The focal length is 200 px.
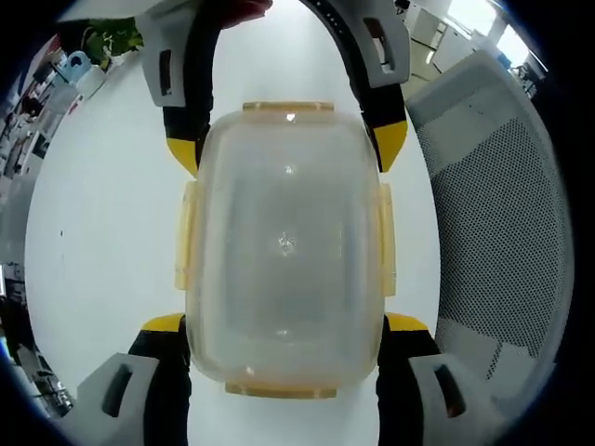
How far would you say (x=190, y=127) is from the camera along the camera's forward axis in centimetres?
10.1

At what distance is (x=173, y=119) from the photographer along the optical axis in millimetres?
94

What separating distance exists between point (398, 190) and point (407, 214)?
1.05 inches

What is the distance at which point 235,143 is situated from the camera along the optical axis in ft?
0.48

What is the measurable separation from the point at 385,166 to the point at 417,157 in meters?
0.11

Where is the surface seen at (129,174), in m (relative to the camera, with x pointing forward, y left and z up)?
(0.189, 0.216, 0.068)

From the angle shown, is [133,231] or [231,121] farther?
[133,231]

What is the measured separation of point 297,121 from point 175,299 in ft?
0.66

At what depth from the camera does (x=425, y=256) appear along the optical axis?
0.17 m

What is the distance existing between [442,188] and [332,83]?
20.3 cm

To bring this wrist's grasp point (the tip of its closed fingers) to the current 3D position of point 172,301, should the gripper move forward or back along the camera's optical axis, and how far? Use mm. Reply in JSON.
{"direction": "forward", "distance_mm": 34}

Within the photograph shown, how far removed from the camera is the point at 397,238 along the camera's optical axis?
16.9 cm

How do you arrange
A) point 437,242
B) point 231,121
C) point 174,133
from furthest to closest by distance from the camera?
point 437,242
point 231,121
point 174,133

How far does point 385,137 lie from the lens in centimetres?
10.4

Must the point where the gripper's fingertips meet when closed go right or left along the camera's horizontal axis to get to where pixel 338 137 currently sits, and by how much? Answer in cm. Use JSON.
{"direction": "right", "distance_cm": 4.3}

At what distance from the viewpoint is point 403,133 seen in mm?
98

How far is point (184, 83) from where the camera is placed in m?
0.07

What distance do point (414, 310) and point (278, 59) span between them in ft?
1.26

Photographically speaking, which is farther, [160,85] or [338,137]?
[338,137]

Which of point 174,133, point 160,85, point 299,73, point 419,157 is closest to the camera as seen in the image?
point 160,85

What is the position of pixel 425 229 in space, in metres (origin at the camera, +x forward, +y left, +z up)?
(0.171, -0.138, -0.004)

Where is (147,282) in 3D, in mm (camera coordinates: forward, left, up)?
(162, 154, -60)

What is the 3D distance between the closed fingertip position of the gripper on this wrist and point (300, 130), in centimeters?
13.4

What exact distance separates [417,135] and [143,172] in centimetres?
37.3

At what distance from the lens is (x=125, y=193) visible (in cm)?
18.4

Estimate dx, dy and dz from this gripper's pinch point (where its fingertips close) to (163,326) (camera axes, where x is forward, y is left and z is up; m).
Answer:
(-0.048, 0.064, -0.002)

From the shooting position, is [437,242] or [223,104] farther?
[223,104]
